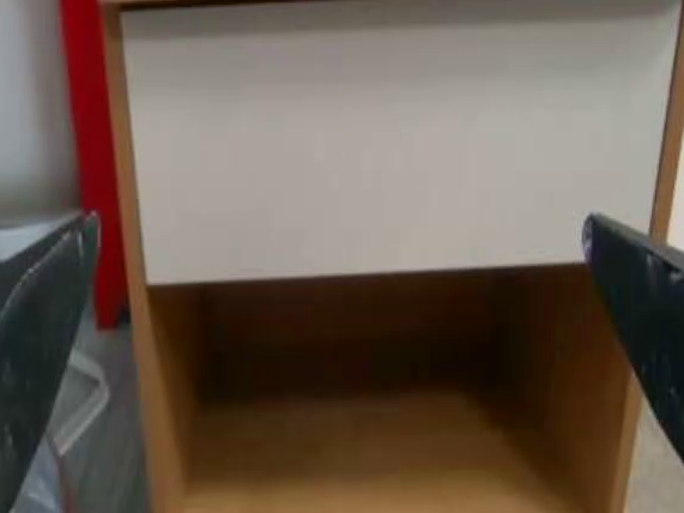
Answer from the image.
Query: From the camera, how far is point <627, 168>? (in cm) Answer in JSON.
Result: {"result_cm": 41.5}
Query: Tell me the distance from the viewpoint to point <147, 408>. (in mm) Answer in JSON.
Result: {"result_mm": 446}
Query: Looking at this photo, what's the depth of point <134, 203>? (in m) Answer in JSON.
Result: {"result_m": 0.385}
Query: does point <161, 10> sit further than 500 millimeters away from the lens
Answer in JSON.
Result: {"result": false}
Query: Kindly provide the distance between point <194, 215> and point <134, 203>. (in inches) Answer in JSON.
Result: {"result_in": 1.6}
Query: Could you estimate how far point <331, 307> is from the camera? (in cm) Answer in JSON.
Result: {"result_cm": 78.4}
